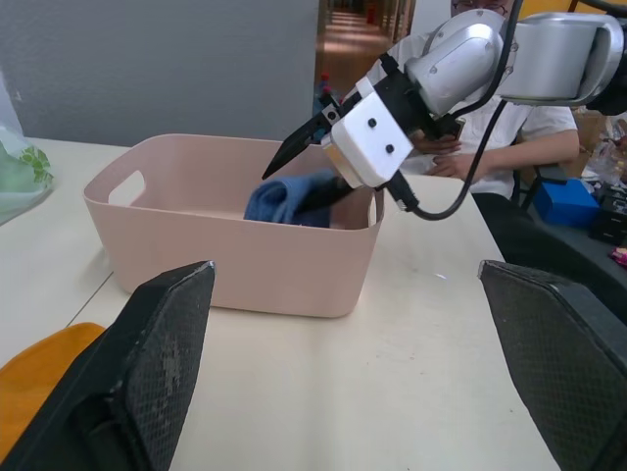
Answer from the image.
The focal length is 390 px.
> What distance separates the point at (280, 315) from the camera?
around 331 millimeters
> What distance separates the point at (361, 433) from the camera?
around 247 millimeters
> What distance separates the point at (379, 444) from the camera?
around 241 millimeters
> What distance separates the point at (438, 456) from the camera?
around 235 millimeters
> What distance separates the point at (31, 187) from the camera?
around 455 millimeters
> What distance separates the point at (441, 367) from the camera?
around 292 millimeters
